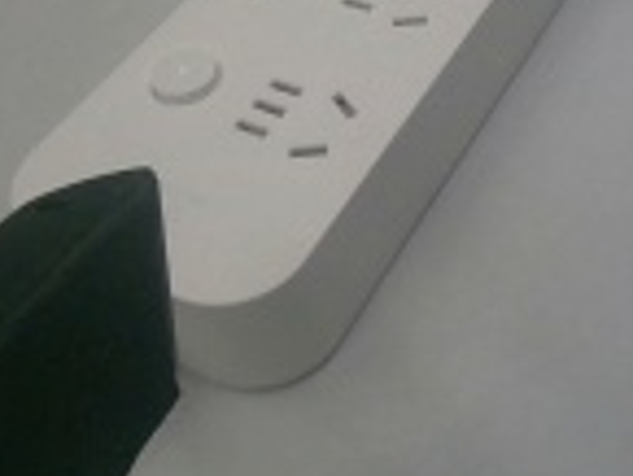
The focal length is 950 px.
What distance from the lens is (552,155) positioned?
0.223m

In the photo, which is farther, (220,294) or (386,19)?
(386,19)

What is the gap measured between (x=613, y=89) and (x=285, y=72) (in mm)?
85

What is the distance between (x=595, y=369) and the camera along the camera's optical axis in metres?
0.189

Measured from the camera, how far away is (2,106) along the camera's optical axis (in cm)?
26.5

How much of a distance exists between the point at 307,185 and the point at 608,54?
0.331ft

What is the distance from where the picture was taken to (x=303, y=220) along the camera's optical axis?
0.606ft

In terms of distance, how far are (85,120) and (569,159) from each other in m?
0.110

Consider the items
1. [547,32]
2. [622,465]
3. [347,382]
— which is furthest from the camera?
[547,32]

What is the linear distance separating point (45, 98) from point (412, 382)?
0.131 m

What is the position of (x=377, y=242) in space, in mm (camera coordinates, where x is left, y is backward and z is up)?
(-13, -201, -1)

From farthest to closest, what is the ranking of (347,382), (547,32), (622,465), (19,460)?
1. (547,32)
2. (347,382)
3. (622,465)
4. (19,460)

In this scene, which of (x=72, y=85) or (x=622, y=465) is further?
(x=72, y=85)

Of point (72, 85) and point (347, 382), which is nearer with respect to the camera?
point (347, 382)

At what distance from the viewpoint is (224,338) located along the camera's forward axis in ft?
0.607

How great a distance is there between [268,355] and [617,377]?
0.227ft

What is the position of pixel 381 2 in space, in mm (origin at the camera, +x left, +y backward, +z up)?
(-15, -218, 55)

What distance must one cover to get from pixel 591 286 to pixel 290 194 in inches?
2.67

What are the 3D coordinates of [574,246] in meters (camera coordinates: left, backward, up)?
(-0.058, -0.207, -0.002)

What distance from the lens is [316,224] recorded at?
18.3cm

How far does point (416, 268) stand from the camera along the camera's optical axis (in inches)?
8.31

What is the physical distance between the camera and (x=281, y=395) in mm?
199

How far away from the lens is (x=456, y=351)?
197 millimetres
